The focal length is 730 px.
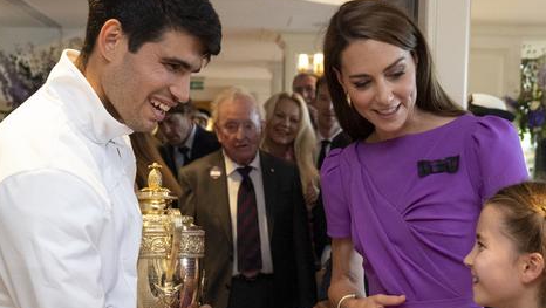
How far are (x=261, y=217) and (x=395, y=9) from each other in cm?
181

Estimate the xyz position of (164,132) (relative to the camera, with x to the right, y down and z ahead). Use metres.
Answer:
(-0.65, -0.13, 4.38)

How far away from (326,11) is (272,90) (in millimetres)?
4654

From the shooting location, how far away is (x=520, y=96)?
100 inches

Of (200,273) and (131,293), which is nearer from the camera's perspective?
(131,293)

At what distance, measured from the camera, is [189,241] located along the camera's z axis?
5.40ft

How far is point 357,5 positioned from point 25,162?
88cm

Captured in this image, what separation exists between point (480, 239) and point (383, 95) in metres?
0.37

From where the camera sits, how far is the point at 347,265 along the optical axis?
1.87 m

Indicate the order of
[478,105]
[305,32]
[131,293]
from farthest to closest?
[305,32], [478,105], [131,293]

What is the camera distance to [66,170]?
113 cm

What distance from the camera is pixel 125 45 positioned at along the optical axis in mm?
1242

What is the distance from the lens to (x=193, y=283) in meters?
1.67

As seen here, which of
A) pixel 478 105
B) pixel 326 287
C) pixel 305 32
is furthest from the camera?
pixel 305 32

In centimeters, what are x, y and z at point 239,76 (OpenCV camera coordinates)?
(-65, -150, 1427)

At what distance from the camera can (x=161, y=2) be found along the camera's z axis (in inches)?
48.4

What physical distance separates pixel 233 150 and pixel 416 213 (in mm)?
1827

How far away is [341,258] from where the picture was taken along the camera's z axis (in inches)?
73.7

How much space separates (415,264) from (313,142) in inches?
96.0

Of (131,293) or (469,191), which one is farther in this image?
(469,191)

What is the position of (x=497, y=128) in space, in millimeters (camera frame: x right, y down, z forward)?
(498, -57, 1620)

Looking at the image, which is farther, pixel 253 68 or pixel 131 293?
pixel 253 68

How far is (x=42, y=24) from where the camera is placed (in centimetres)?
406
